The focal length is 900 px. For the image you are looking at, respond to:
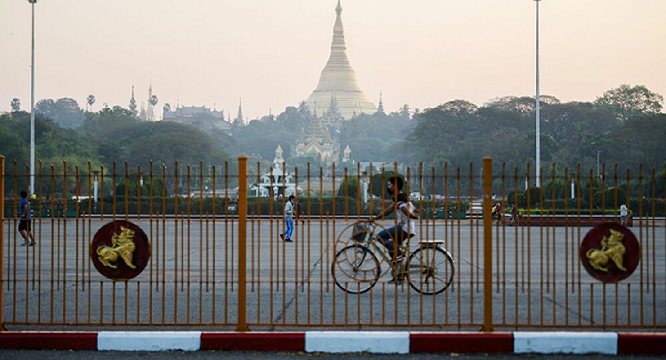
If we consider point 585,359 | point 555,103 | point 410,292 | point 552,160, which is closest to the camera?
point 585,359

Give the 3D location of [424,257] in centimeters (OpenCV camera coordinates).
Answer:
(100, 85, 989)

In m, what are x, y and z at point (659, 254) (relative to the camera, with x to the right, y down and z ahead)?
(6.00, 1.36, 16.58)

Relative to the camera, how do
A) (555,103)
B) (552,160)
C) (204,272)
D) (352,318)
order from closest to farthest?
(352,318) → (204,272) → (552,160) → (555,103)

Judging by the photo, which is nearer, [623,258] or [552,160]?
[623,258]

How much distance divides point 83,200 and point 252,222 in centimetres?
3424

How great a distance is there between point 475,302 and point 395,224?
6.36 ft

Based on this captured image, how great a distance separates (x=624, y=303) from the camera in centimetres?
899

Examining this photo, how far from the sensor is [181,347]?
22.4 feet

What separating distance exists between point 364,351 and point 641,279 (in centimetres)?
235

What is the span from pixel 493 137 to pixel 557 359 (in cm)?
6896

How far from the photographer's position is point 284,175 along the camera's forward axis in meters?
6.77

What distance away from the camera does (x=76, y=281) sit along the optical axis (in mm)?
7258

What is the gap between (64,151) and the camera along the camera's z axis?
63.2 meters

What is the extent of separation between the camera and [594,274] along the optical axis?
23.5ft

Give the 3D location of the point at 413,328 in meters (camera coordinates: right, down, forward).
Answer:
(0.67, 1.23, 7.52)

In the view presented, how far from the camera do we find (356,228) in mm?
8531

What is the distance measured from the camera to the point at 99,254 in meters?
7.29

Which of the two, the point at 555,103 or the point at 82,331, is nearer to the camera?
the point at 82,331

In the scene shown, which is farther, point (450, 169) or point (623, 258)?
point (450, 169)

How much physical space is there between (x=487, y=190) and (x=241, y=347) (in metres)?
2.24

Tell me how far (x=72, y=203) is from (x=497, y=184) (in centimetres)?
3152

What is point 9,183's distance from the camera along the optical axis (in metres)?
56.4
